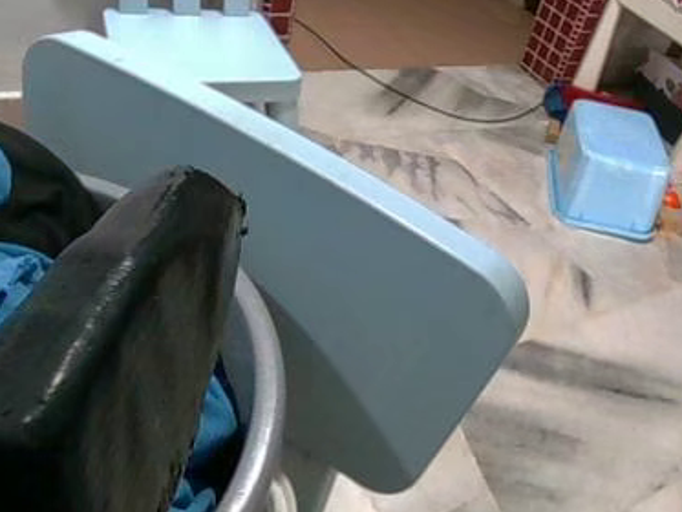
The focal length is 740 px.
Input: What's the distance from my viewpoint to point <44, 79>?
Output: 0.517 m, roughly.
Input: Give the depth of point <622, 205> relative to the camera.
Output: Point <622, 205> sits about 1.537 m away.
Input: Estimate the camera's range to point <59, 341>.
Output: Somewhere near 0.065 m.
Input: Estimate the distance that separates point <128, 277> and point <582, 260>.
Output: Approximately 1.518 m.
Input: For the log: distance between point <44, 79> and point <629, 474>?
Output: roughly 0.996 m
